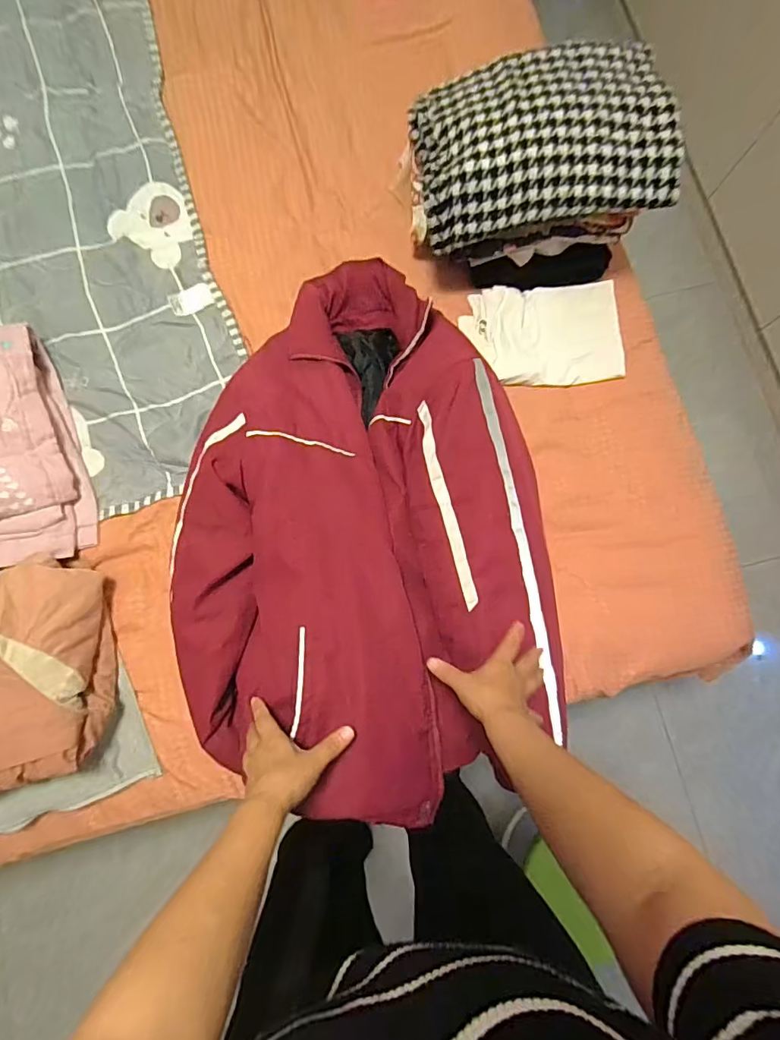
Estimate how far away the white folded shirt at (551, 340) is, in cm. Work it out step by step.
Edges: (458, 328), (618, 316)
Physical size ≈ 27.2 cm
Apparent size = √((618 − 458)² + (328 − 316)²) = 160 px
Focal length ≈ 490 px
Distance from the camera = focal length × physical size / apparent size = 490 × 27.2 / 160 = 83.3 cm
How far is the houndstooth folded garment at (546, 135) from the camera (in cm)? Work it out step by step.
Edges: (409, 149), (684, 149)
Physical size ≈ 40.3 cm
Apparent size = 684 − 409 = 275 px
Distance from the camera = focal length × physical size / apparent size = 490 × 40.3 / 275 = 71.8 cm
